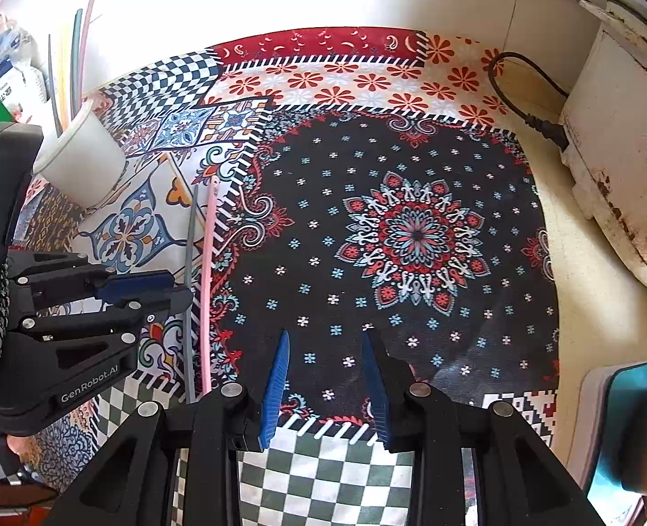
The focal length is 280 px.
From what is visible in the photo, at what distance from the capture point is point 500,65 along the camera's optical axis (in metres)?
0.202

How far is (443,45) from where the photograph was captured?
0.679 feet

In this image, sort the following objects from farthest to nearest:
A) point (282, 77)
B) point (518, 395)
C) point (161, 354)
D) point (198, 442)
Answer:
point (282, 77) > point (161, 354) > point (518, 395) > point (198, 442)

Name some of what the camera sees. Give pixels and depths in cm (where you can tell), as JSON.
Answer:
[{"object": "worn white electric cooker", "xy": [625, 150]}, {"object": "colourful patchwork-patterned tablecloth", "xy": [421, 150], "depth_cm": 19.8}, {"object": "white cup", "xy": [81, 159]}, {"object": "black power cord", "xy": [543, 127]}]

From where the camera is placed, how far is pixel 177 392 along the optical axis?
0.473 ft

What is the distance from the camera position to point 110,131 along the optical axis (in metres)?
0.269

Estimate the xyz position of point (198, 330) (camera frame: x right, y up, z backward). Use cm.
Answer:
(-7.8, -4.2, -15.9)

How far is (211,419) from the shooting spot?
0.205 feet

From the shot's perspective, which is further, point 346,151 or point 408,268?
point 346,151

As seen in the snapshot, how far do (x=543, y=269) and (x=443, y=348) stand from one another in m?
0.098

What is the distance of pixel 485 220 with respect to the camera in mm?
170

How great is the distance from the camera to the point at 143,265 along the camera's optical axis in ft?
0.594

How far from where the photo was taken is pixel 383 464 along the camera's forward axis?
0.120m

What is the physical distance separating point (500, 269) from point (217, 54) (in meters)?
0.365

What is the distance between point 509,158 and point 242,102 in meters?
0.256

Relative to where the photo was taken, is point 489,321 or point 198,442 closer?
point 198,442

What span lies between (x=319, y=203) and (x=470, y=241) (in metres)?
0.104

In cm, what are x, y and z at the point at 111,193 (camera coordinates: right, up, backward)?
(-21.4, 7.2, -21.7)
